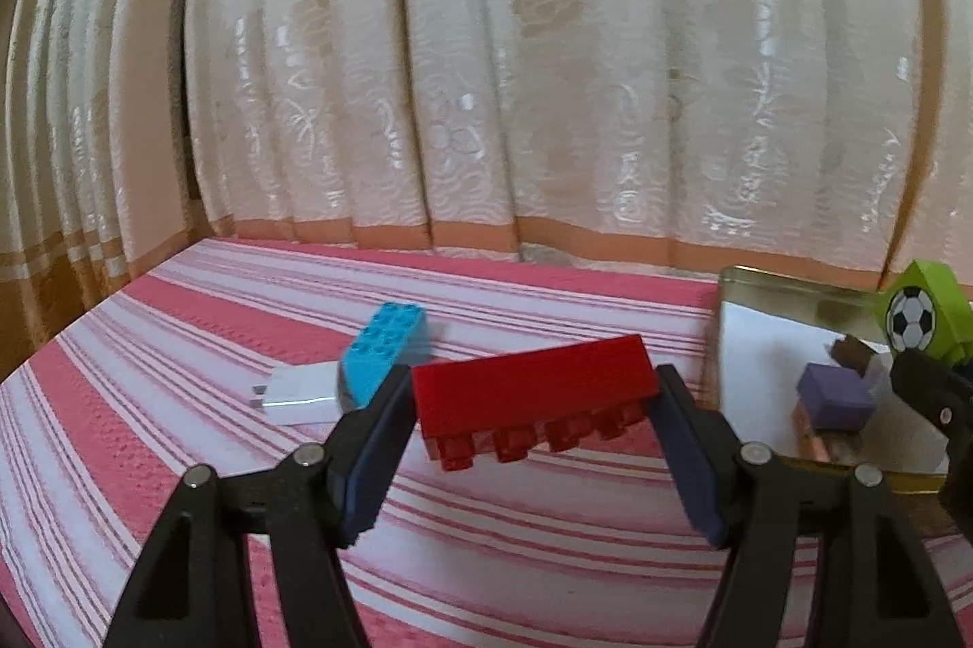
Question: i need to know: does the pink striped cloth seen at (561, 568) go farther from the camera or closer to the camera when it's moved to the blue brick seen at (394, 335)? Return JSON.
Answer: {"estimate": "farther"}

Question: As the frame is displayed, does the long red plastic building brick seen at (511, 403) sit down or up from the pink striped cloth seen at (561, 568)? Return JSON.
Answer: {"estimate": "up"}

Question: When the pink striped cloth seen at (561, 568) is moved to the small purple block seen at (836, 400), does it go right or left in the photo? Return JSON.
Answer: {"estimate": "right"}

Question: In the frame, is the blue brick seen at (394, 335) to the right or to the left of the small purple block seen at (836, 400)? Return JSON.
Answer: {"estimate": "left"}

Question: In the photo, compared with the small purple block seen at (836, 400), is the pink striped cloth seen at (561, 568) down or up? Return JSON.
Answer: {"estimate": "down"}

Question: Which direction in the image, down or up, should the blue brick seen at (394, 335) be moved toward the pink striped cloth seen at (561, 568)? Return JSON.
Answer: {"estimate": "down"}

